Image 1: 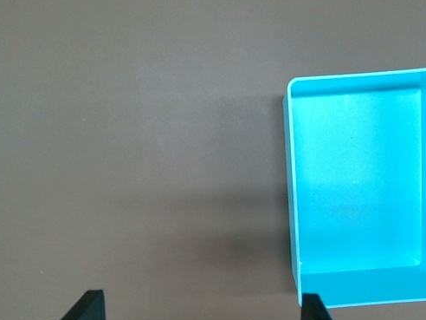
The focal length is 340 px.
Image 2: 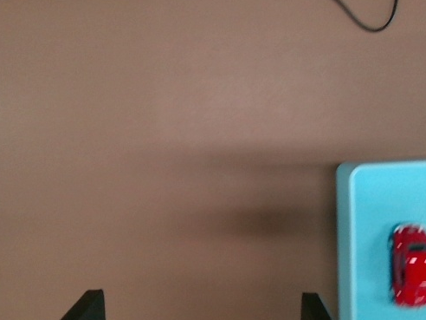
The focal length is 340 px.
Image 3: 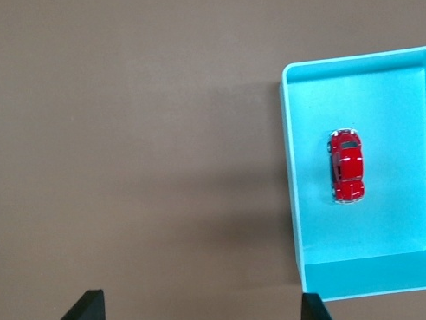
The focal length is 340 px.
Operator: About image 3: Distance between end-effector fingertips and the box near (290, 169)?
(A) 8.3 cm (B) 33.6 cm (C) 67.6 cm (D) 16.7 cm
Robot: (B)
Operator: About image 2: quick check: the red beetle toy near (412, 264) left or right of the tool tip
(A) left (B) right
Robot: (B)
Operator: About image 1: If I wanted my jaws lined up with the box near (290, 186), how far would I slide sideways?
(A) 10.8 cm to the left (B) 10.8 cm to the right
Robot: (B)
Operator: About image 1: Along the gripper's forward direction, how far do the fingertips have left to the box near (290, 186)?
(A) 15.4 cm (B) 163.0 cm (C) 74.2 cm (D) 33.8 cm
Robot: (D)
